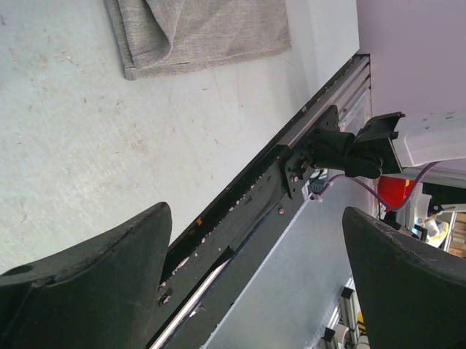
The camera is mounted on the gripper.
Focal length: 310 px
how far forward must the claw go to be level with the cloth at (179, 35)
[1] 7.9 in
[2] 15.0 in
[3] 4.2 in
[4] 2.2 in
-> 1
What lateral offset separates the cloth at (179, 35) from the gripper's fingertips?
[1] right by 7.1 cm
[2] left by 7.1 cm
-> 2
